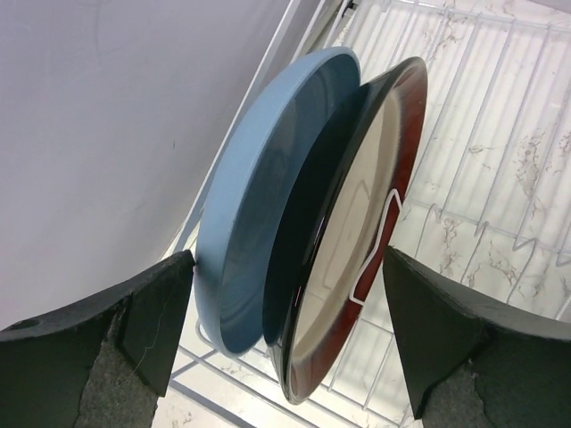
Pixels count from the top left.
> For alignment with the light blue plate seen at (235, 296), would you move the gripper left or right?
Left
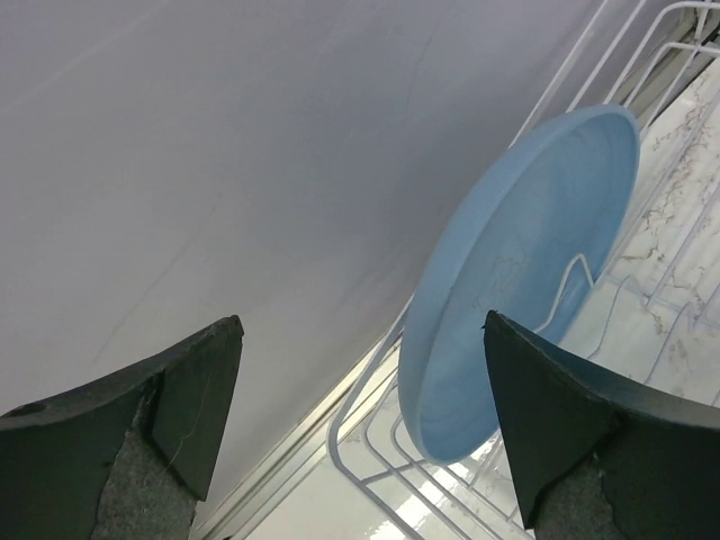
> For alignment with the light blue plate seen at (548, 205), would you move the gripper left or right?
Right
